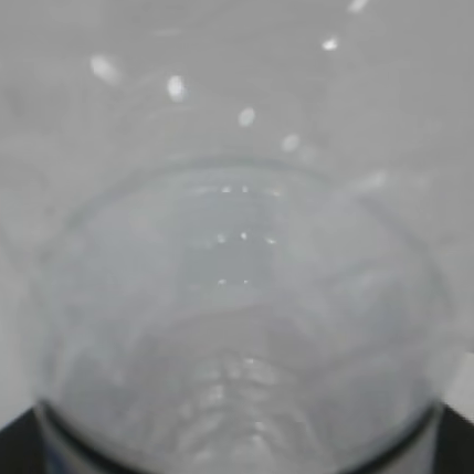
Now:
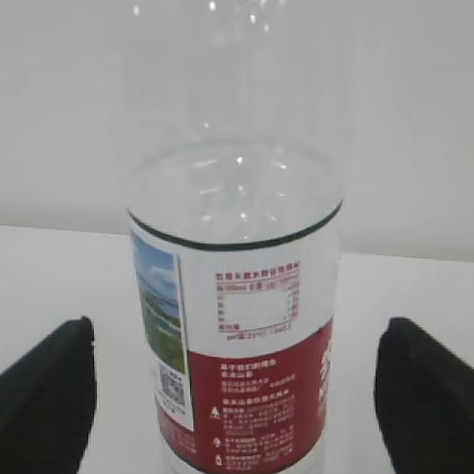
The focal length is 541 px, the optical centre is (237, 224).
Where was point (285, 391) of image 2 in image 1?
out of view
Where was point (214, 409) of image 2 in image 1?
out of view
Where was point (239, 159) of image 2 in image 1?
[273, 243]
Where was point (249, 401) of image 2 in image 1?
out of view
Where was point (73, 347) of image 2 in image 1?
on the gripper
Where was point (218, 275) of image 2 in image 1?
out of view
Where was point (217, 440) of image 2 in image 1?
out of view
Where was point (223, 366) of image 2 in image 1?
out of view
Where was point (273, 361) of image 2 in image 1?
out of view
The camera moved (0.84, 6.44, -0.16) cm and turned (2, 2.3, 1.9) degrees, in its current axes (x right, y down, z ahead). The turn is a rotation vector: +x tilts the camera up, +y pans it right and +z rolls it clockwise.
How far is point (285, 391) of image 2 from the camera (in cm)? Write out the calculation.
In image 1: out of view, so can't triangulate
Depth ≈ 16.0 cm
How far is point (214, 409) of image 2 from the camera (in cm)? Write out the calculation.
In image 1: out of view, so can't triangulate
Depth ≈ 16.0 cm
